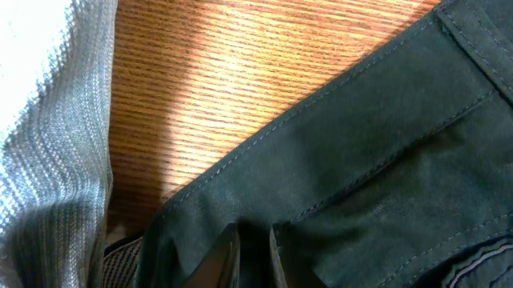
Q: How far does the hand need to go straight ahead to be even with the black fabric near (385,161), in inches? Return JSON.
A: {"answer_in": 0.6}
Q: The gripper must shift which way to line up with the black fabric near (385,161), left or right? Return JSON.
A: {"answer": "right"}
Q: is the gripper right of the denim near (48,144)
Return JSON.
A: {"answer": true}
